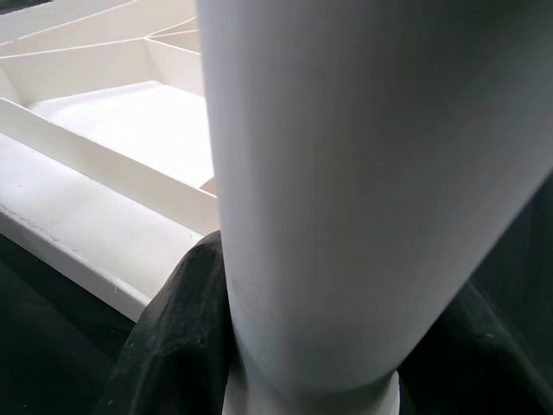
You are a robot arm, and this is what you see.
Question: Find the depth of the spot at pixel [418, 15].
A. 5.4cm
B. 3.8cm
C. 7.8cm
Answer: B

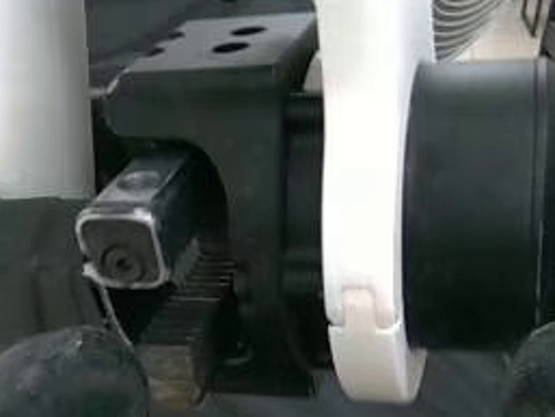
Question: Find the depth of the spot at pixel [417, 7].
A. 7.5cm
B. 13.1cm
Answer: B

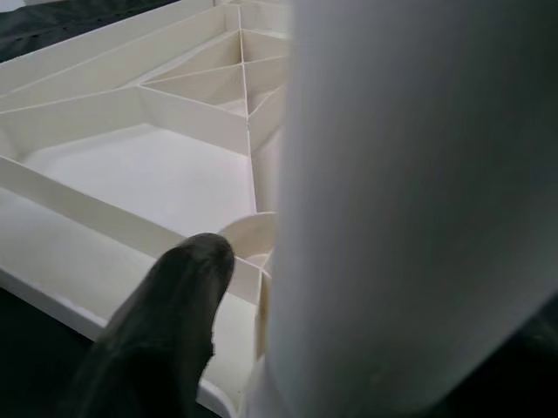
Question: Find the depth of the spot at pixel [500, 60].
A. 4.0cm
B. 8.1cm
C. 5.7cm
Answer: B

